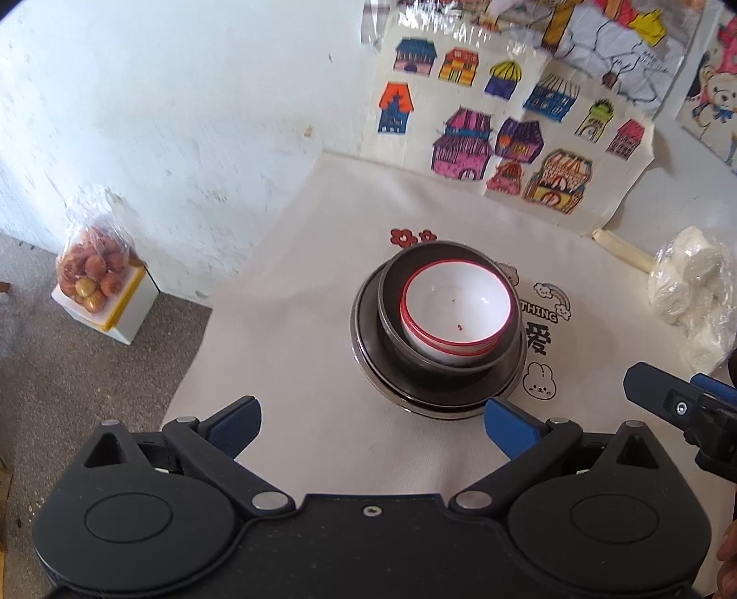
What's the depth of the surface at <338, 26> in this frame? [centimetres] A rough figure will do. -> Relative to the camera, the surface at <338, 26> sits at a depth of 32 cm.
What's the depth of the surface at <332, 257> in this frame? [centimetres] A rough figure will do. -> Relative to the camera, the surface at <332, 257> sits at a depth of 37 cm.
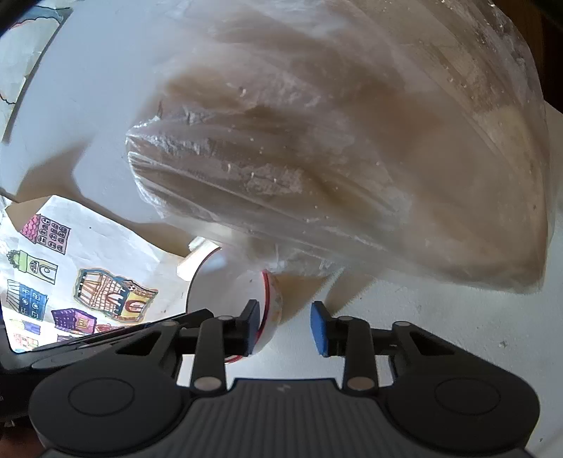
What's the depth of the surface at <346, 277> in this frame? [centimetres] A rough figure will do. -> Relative to the camera, the surface at <346, 277> sits at a depth of 17 cm.
What's the depth of the surface at <64, 284> in this frame? [centimetres] A rough figure will do. -> Relative to the camera, the surface at <64, 284> sits at a depth of 21 cm.
